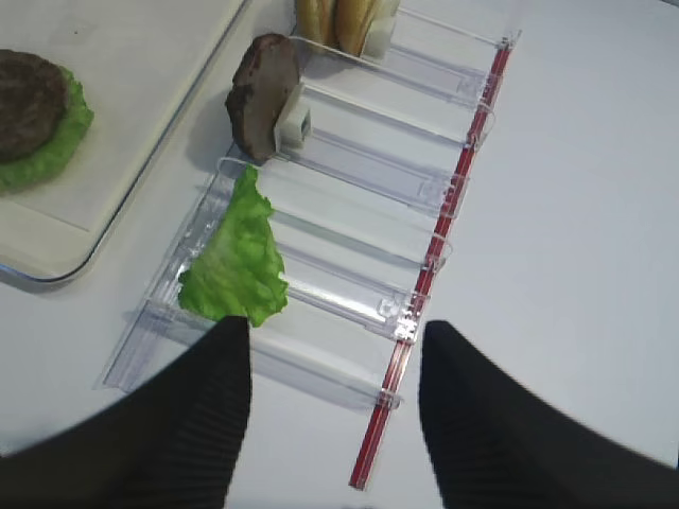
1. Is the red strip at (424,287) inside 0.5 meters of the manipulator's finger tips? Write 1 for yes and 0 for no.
1
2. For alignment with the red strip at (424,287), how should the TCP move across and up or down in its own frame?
0.064 meters to the right, 0.110 meters down
